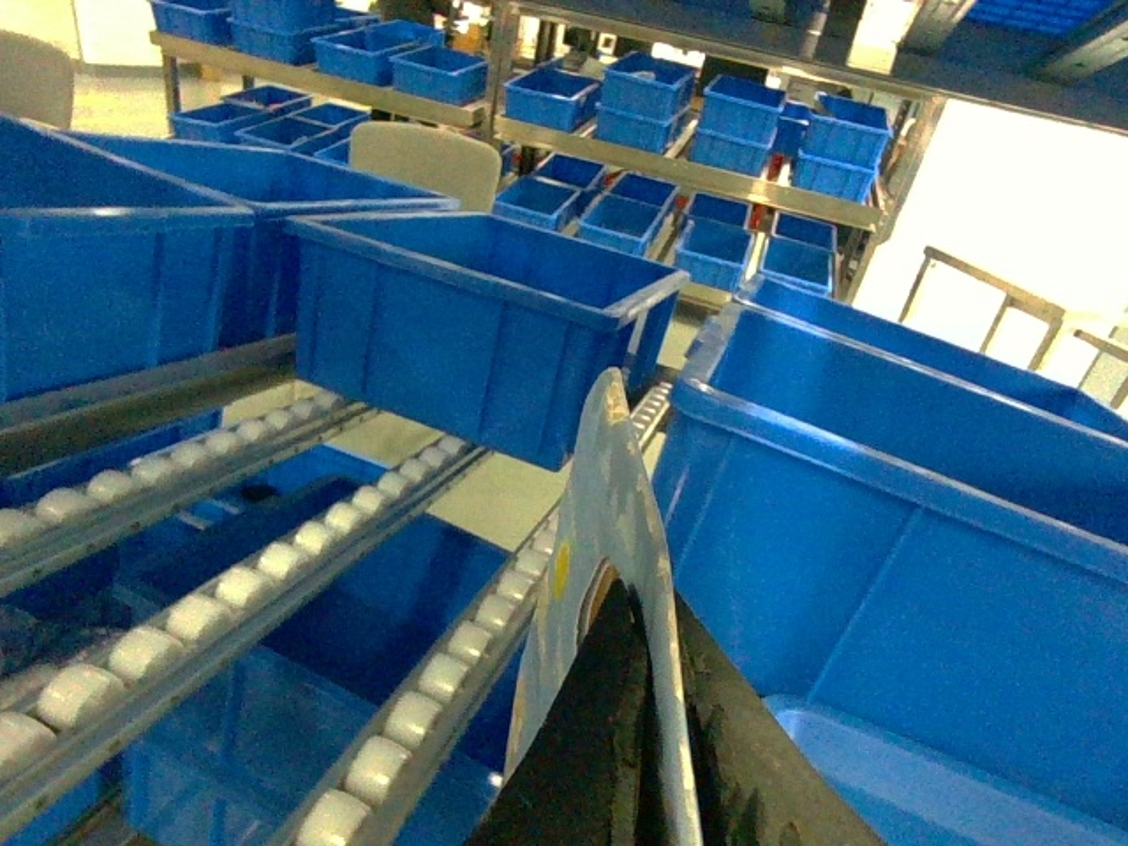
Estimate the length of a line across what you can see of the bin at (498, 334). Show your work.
Actual size ~ 43.0 cm
Endpoints: (301, 276), (644, 378)
Size in pixels = sqrt((644 - 301)**2 + (378 - 276)**2) = 358 px
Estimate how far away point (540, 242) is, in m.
1.024
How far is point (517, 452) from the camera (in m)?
0.704
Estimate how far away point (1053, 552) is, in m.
0.347
